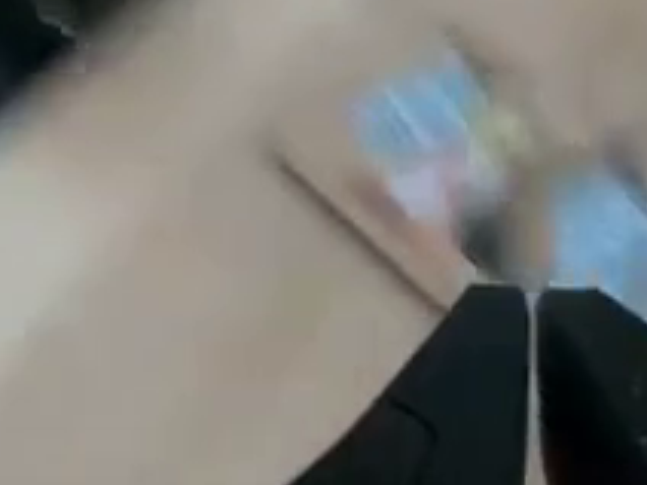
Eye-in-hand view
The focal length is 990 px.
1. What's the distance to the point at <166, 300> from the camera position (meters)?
0.205
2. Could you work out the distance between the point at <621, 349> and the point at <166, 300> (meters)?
0.133
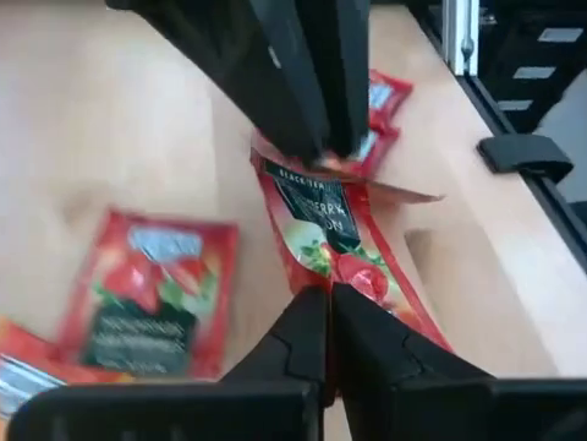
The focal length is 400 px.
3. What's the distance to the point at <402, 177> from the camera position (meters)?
0.235
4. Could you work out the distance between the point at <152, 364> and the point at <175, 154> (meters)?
0.121
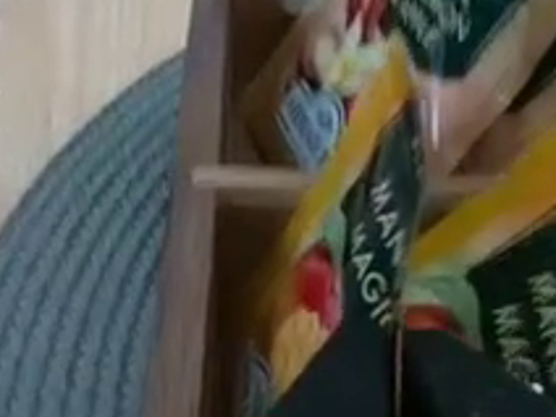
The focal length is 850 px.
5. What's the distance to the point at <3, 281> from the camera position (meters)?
0.195
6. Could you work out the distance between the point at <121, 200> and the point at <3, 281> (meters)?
0.035
